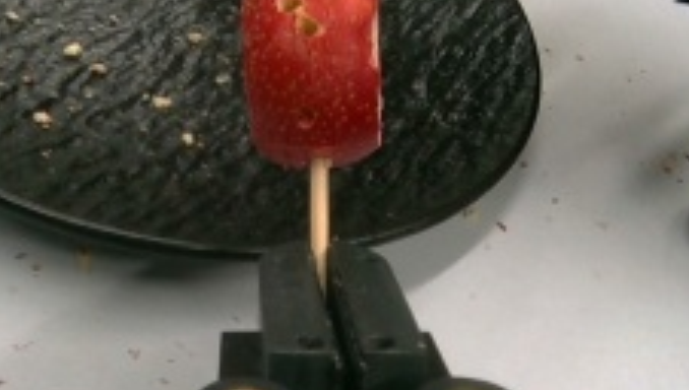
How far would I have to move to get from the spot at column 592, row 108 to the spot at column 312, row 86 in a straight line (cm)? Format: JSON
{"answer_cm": 18.0}
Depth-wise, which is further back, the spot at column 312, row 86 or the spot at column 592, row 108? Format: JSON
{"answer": "spot at column 592, row 108"}
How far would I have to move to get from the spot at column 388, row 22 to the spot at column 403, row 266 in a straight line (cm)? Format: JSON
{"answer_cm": 9.1}
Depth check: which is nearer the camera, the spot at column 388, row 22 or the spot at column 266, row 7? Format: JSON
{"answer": "spot at column 266, row 7"}
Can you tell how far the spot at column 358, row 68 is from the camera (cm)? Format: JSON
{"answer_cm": 9.7}
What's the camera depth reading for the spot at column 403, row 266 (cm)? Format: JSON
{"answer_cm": 17.6}
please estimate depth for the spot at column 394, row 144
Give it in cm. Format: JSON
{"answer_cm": 18.4}
